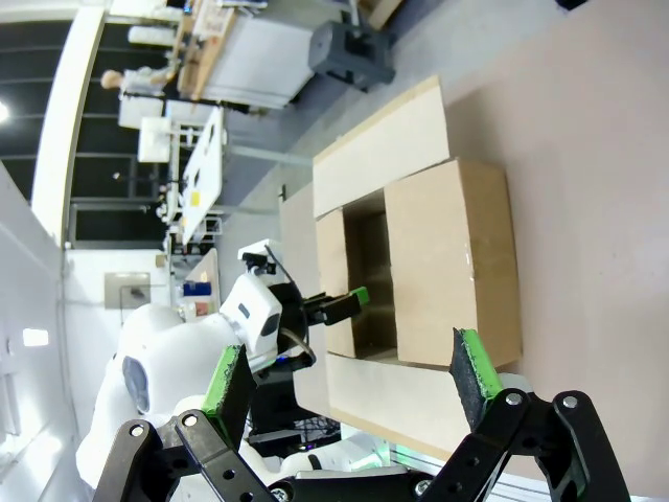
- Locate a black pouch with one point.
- Not in view.
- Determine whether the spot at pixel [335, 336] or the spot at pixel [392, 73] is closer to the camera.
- The spot at pixel [335, 336].
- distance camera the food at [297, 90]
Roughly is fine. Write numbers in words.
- No food in view.
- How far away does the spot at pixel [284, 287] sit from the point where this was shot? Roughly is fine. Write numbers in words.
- Forty-three centimetres.
